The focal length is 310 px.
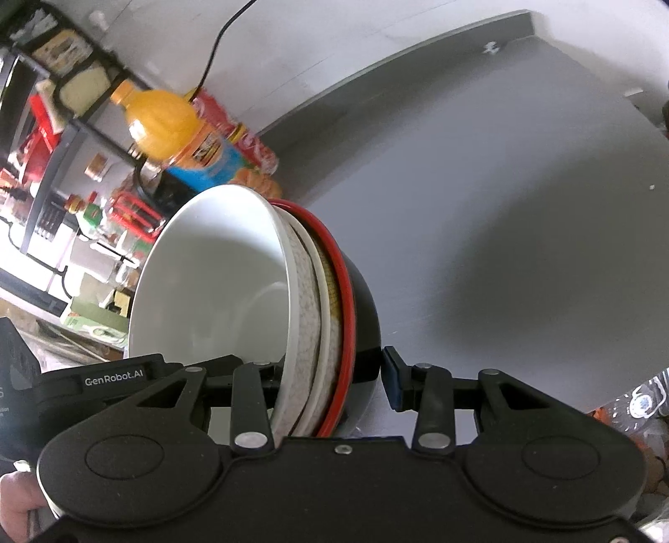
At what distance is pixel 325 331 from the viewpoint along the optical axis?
101 millimetres

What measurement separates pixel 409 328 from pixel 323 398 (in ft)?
0.613

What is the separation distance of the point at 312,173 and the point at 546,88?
0.356 metres

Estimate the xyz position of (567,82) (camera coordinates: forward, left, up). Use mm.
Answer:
(269, -296, 259)

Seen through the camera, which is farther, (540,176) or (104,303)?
(104,303)

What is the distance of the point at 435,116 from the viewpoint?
0.356 metres

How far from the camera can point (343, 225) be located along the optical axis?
35.9 centimetres

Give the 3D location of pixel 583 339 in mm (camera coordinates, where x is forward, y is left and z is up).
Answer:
(190, -192, -50)

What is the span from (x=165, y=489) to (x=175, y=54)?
51.7 cm

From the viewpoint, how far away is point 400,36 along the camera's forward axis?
36.0cm

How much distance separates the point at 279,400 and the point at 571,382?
0.224 meters

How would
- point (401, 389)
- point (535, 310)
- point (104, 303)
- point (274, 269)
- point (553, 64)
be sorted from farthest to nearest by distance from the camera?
point (104, 303) → point (553, 64) → point (535, 310) → point (274, 269) → point (401, 389)

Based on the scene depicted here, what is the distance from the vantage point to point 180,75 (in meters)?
0.355

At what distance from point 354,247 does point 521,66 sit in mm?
369

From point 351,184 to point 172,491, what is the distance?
378 mm

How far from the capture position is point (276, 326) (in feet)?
0.572

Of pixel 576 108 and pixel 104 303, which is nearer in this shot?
pixel 576 108

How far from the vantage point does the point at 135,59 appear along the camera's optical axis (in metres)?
0.303

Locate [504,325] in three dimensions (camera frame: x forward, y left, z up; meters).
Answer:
(0.231, -0.132, -0.040)

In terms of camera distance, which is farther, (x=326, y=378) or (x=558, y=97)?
(x=558, y=97)

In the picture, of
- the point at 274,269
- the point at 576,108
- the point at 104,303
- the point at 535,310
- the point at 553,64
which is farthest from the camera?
the point at 104,303

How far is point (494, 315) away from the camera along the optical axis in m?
0.239

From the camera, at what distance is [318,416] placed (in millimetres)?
97
